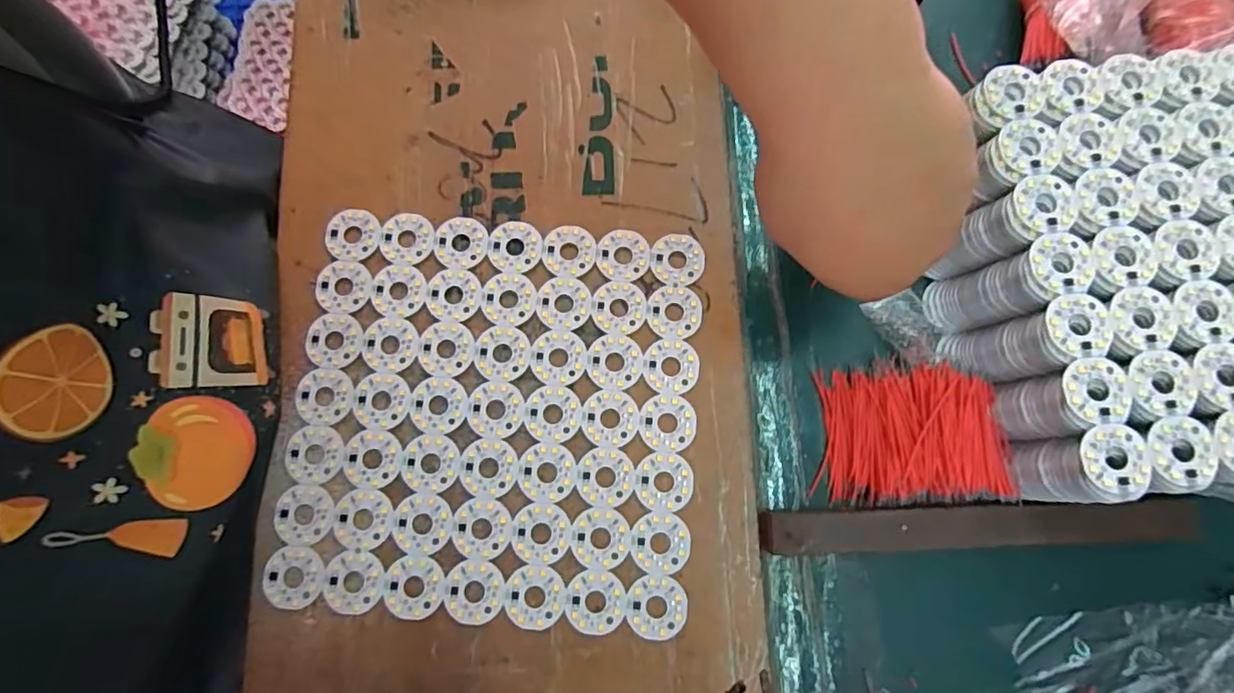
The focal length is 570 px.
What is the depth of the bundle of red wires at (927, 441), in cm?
30.2
